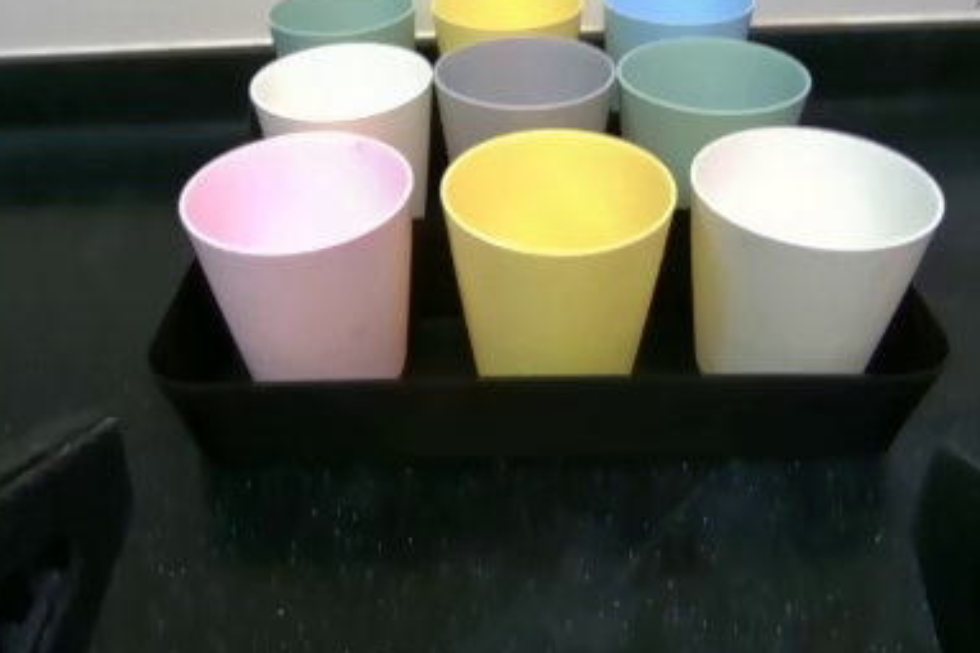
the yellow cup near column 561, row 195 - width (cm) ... 6.4
